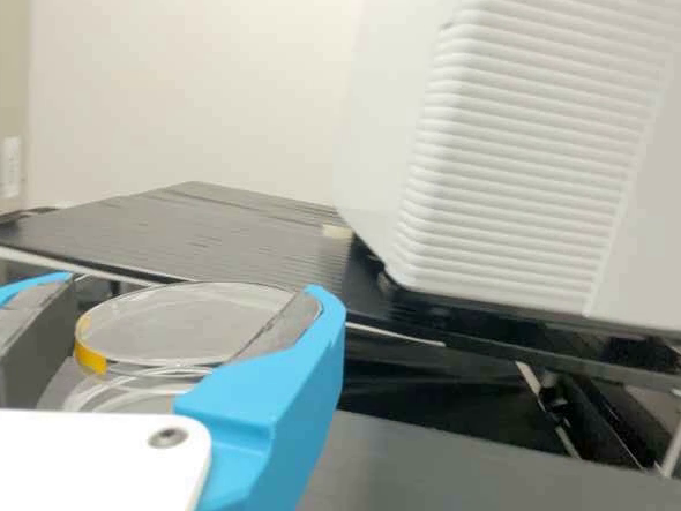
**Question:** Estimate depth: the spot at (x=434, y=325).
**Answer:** approximately 404 millimetres

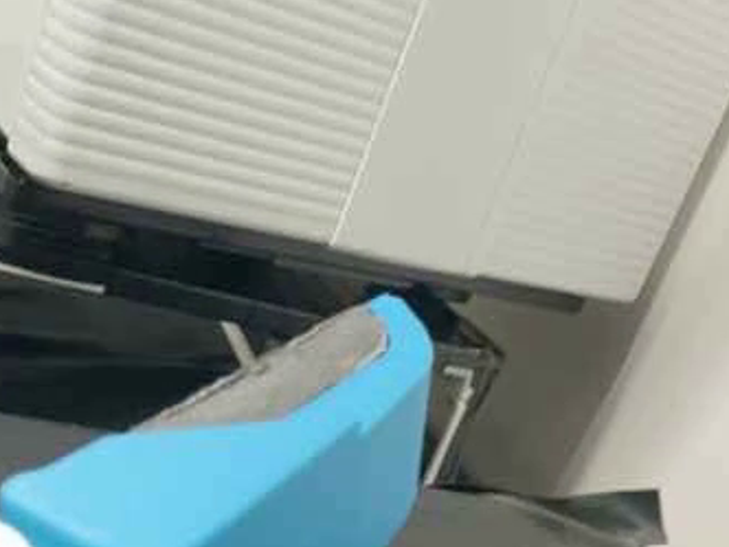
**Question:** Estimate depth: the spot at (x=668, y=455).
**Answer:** approximately 498 millimetres

